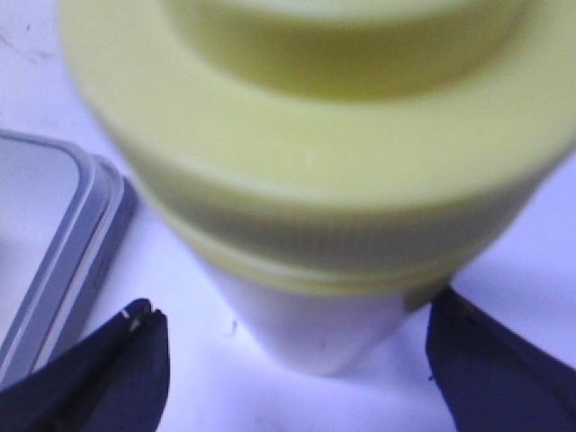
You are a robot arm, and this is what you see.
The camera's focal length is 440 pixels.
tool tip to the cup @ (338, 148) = 0.058 m
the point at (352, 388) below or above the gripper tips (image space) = below
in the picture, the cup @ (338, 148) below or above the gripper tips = above
